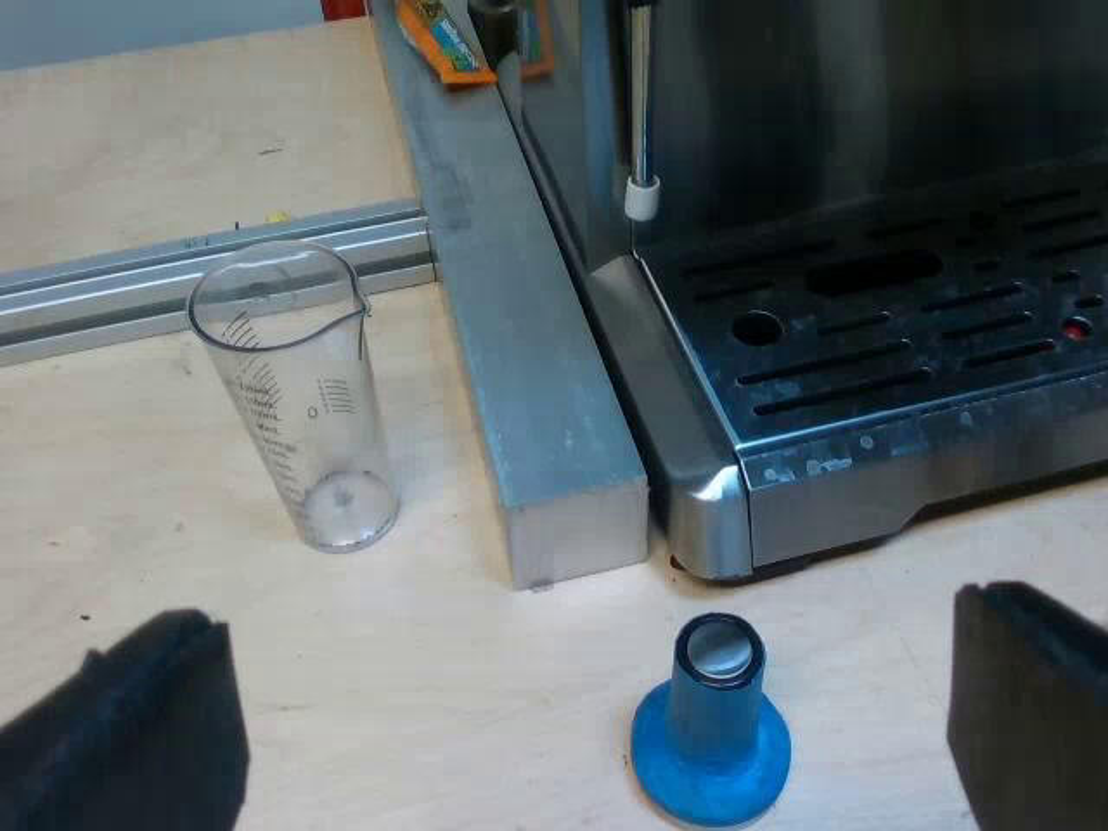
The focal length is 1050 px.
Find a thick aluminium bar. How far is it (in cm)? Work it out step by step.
Position in the image: (511, 348)
Endpoints: (445, 297), (566, 267)
Size in the image = sqrt((566 - 445)**2 + (297 - 267)**2) = 125 px
Physical size ~ 5.1 cm
Distance = focal length * physical size / size in the image = 1050 * 5.1 / 125 = 42.8 cm
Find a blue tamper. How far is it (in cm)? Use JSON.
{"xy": [710, 727], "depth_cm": 30.0}
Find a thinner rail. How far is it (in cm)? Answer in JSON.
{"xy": [173, 277], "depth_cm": 47.5}
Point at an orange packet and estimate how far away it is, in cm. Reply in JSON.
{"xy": [442, 44], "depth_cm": 52.8}
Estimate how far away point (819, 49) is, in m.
0.389
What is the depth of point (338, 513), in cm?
38.6
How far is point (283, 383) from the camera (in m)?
0.325
